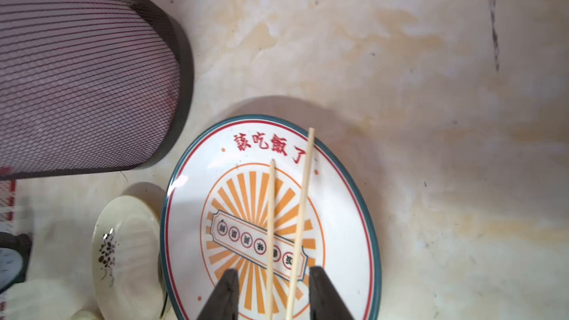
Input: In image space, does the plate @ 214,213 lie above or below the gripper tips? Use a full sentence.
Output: In the photo, the plate @ 214,213 is above the gripper tips.
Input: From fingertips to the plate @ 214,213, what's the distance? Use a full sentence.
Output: The Euclidean distance from the gripper fingertips to the plate @ 214,213 is 0.138 m.
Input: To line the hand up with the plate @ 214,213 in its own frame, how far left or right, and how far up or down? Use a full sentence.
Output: The sideways and vertical offset from the gripper's axis to the plate @ 214,213 is 0.055 m left and 0.057 m down.
